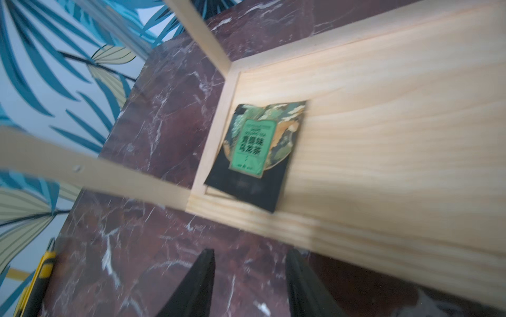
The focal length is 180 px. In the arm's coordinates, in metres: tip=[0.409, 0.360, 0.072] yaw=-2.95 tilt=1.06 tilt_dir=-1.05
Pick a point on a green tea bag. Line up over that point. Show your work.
Green tea bag: pixel (257, 148)
Where the gripper would land: (276, 259)
Error right in the image ≈ -0.009 m
Error up in the image ≈ 0.082 m
Image right, in the arm's axes = (cos(yaw), sin(yaw)) = (cos(-2.95), sin(-2.95)) = (-0.982, -0.190)
Image up, in the arm's axes = (-sin(yaw), cos(yaw)) = (0.190, -0.982)
Move = error right * image right + error up * image up = -0.009 * (-0.982, -0.190) + 0.082 * (0.190, -0.982) = (0.024, -0.079) m
New position = tip + move = (0.409, 0.360) + (0.024, -0.079) = (0.433, 0.281) m
Length of the move = sqrt(0.024^2 + (-0.079)^2) = 0.083 m
Lined up to begin with (within 0.02 m)? 0.083 >= 0.02, so no
